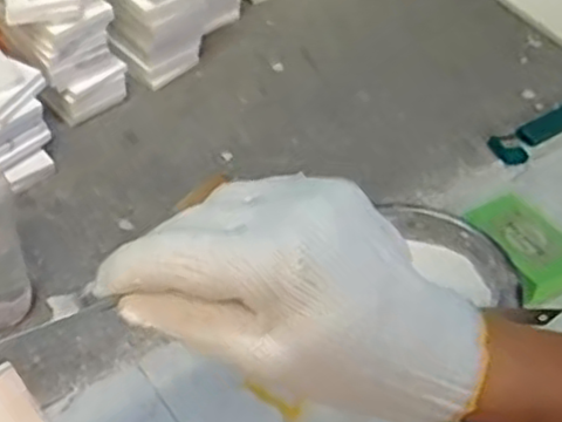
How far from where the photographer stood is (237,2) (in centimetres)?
107.5

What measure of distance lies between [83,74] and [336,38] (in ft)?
1.11

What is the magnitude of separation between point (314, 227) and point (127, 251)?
0.07m

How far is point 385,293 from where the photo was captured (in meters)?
0.32

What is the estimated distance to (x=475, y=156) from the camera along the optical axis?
0.93m

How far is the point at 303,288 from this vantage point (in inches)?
11.49

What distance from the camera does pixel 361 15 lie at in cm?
108.9

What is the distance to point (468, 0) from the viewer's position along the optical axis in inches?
44.91

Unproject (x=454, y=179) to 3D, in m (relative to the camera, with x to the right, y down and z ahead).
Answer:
(0.167, -0.030, 0.891)

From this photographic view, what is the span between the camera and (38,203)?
817mm

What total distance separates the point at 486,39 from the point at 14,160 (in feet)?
1.98

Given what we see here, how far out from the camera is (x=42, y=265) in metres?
0.75

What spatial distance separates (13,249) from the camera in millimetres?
674

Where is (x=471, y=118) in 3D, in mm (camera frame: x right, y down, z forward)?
(196, -99, 961)

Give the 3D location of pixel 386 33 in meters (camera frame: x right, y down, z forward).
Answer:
(0.119, -0.218, 1.065)

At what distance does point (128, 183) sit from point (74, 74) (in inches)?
5.49
